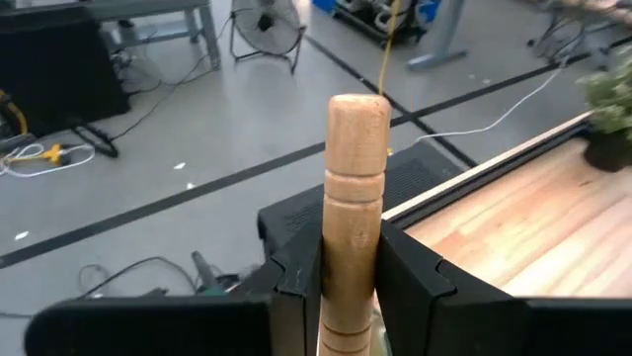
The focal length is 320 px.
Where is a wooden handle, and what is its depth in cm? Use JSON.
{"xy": [358, 112], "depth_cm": 7.7}
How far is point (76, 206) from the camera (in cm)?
153.6
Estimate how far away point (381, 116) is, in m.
0.079
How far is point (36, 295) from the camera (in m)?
1.231
